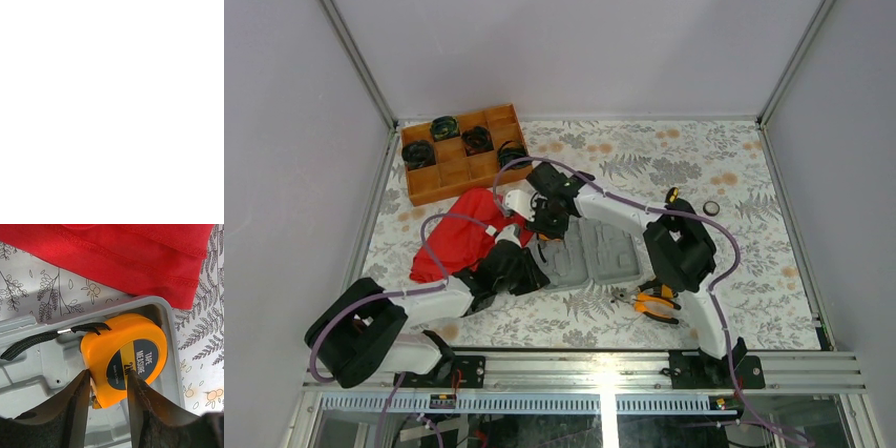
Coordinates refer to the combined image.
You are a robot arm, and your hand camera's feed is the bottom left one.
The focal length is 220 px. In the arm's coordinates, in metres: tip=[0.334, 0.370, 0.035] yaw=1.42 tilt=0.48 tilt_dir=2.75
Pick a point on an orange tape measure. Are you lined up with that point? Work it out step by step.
Orange tape measure: pixel (124, 357)
Where the gripper would land: (108, 373)
Error right in the image ≈ 0.011 m
Error up in the image ≈ 0.012 m
Image right, in the arm's axes = (cos(yaw), sin(yaw)) = (cos(1.42), sin(1.42)) = (0.150, 0.989)
Image up, in the arm's axes = (-sin(yaw), cos(yaw)) = (-0.989, 0.150)
Move = error right × image right + error up × image up = 0.011 × (0.150, 0.989) + 0.012 × (-0.989, 0.150) = (-0.010, 0.013) m
New position = tip + move = (0.334, 0.370) + (-0.010, 0.013) = (0.324, 0.383) m
Distance to move = √((-0.010)² + 0.013²) = 0.016 m
Lined up (within 0.02 m)? 0.016 < 0.02, so yes
